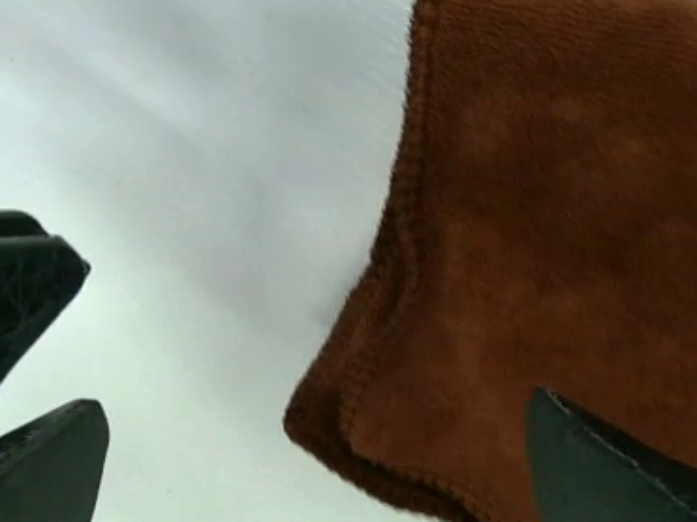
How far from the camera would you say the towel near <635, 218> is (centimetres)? about 16.6 centimetres
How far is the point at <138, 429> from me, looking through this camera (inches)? about 12.1 inches
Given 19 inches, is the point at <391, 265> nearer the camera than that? yes
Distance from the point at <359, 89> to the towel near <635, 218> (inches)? about 3.1 inches
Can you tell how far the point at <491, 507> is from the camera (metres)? about 0.210 metres
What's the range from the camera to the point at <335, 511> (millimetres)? about 265 millimetres
